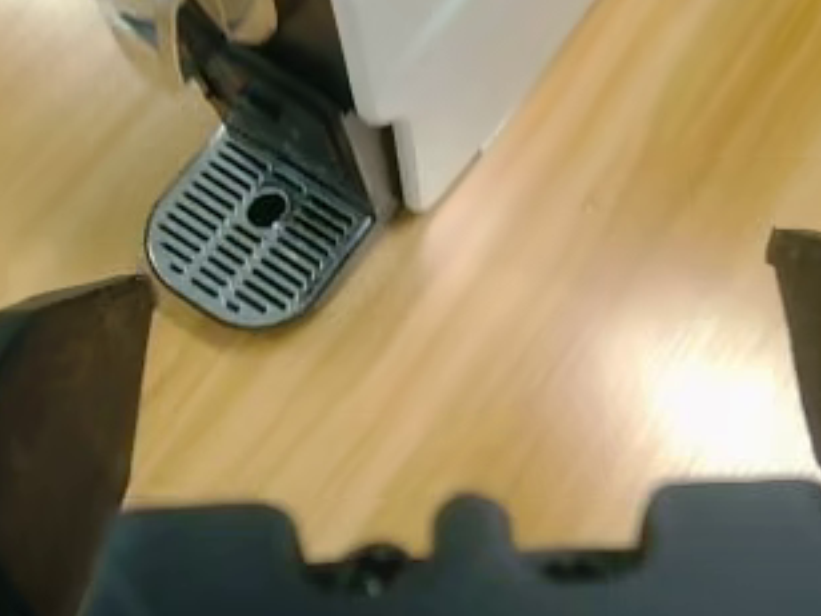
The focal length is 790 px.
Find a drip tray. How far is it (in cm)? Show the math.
Pixel: (249, 238)
Endpoints: (174, 184), (329, 287)
Apparent span = √((329 - 174)² + (287 - 184)²) = 186 px
Physical span ≈ 8.4 cm
Distance from the camera = focal length · physical span / apparent span = 790 · 8.4 / 186 = 35.7 cm
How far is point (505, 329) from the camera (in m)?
0.361
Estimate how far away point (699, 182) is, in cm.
38.0
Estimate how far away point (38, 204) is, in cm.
37.4
